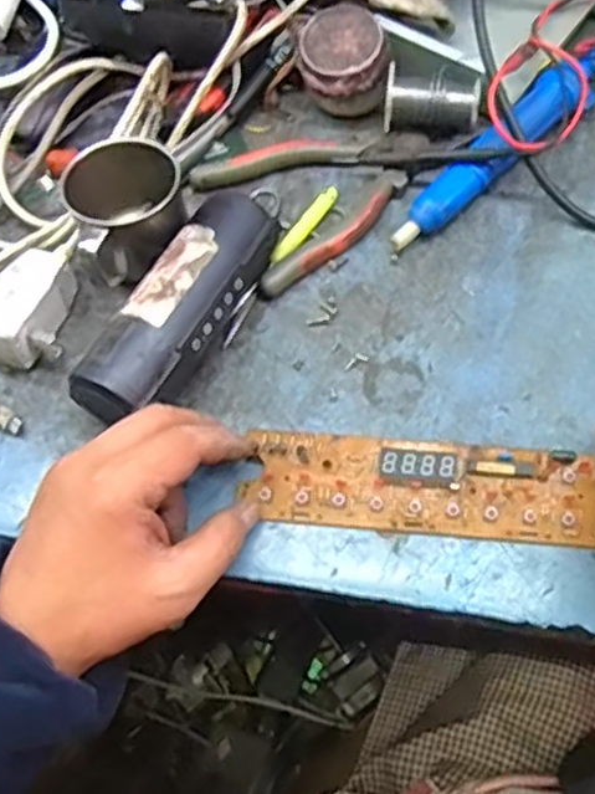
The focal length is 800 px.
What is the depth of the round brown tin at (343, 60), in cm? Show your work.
Edge pixels: (343, 2), (343, 118)
Physical span: about 8.1 cm
Span in pixels = 118 - 2 = 116 px
Distance from the camera = focal length * physical span / span in pixels = 800 * 8.1 / 116 = 55.9 cm
